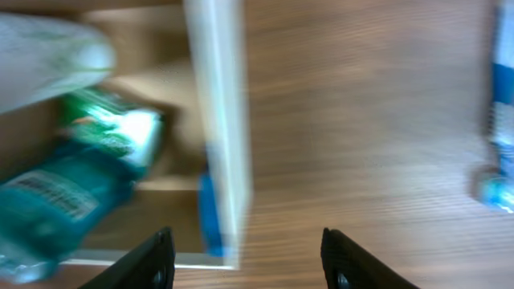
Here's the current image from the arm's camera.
### For a two-finger grasp, how wide is the green soap packet? Roughly is fine.
2 inches

### Quick one: depth of the green soap packet?
A. 18 inches
B. 9 inches
B.

